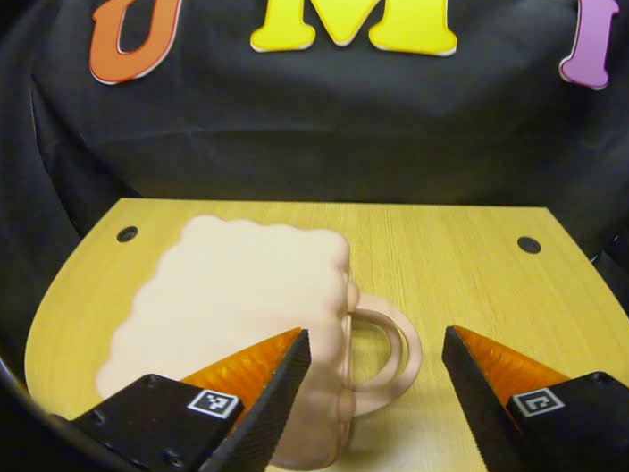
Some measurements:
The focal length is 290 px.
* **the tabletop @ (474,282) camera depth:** 41 centimetres
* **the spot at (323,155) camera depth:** 53 centimetres
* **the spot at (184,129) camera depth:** 51 centimetres
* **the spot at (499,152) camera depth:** 45 centimetres
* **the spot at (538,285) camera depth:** 38 centimetres
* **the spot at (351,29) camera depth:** 34 centimetres
